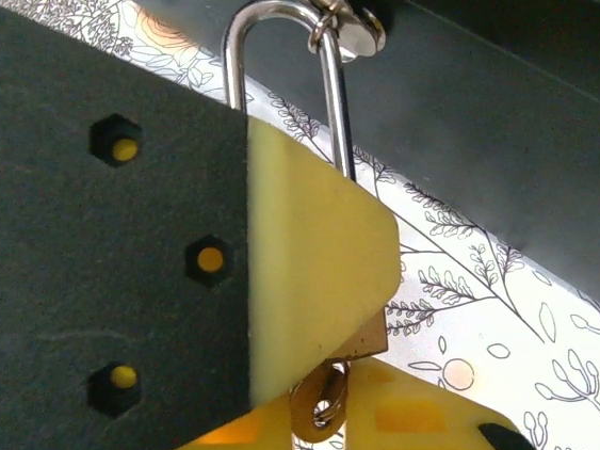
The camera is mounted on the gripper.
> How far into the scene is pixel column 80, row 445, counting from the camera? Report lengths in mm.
44 millimetres
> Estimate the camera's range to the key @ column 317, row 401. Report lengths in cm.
8.2 centimetres
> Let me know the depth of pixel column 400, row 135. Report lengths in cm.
11.8 centimetres
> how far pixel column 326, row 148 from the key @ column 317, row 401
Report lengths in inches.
3.5 inches
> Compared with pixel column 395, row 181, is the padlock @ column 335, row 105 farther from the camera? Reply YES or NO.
NO
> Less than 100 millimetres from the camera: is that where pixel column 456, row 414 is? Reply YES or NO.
YES
